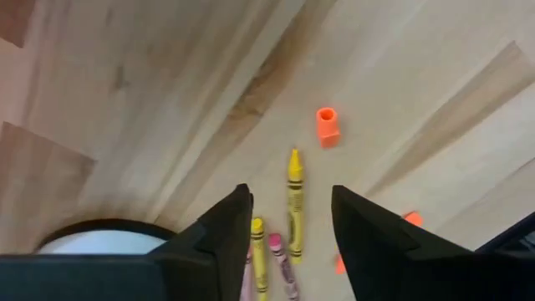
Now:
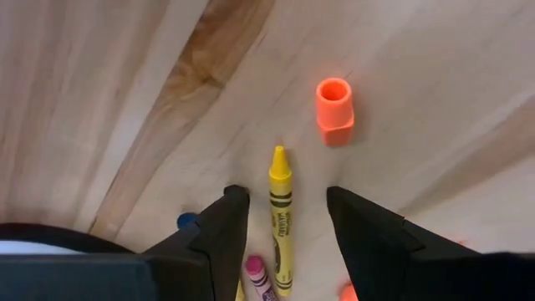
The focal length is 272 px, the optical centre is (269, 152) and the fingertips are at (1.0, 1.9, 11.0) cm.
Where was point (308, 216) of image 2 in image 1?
[315, 195]
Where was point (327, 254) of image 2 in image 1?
[328, 226]
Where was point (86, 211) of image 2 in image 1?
[158, 206]
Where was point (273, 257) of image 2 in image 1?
[288, 230]
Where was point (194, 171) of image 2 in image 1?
[238, 169]
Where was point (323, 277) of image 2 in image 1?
[326, 246]
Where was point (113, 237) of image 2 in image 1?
[172, 225]
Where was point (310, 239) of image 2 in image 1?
[317, 213]
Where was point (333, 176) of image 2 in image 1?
[328, 166]
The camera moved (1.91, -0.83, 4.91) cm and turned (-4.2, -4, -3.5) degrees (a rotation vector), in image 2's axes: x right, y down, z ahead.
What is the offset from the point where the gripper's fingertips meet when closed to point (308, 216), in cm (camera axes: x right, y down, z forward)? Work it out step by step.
In image 1: (315, 195)
Lens distortion: small
Without the rotation = (315, 195) rotated by (4.2, 4, 3.5) degrees = (332, 179)
Disparity in y = 179 − 216 = -37 px
Pixels from centre = 179 − 152 = 27 px
Depth = (focal length × move down − pixels from centre × move ahead) / disparity = (272 × (-0.83) − 27 × 4.91) / (-37) = (-225.76 − 132.57) / (-37) = -358.33 / (-37) = 9.7 cm
Right of the camera = (x − centre x) × depth / focal length = (308 − 269) × 9.7 / 272 = 1.4 cm
Down from the camera = (y − centre y) × depth / focal length = (216 − 152) × 9.7 / 272 = 2.3 cm
From the fingertips = (right, down, depth) − fingertips = (1.4, 2.3, 9.7) − (1.0, 1.9, 11.0) = (0.4, 0.4, -1.3) cm
Would closing now pinch that exact spot? yes
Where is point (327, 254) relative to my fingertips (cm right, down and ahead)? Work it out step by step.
In image 1: (328, 226)
Lens distortion: small
Without the rotation = (328, 226) rotated by (4.2, 4, 3.5) degrees = (343, 210)
Disparity in y = 210 − 254 = -44 px
Pixels from centre = 210 − 152 = 58 px
Depth = (focal length × move down − pixels from centre × move ahead) / disparity = (272 × (-0.83) − 58 × 4.91) / (-44) = (-225.76 − 284.78) / (-44) = -510.54 / (-44) = 11.6 cm
Right of the camera = (x − centre x) × depth / focal length = (327 − 269) × 11.6 / 272 = 2.5 cm
Down from the camera = (y − centre y) × depth / focal length = (254 − 152) × 11.6 / 272 = 4.4 cm
From the fingertips = (right, down, depth) − fingertips = (2.5, 4.4, 11.6) − (1.0, 1.9, 11.0) = (1.5, 2.5, 0.6) cm
Would closing now pinch that exact spot? no
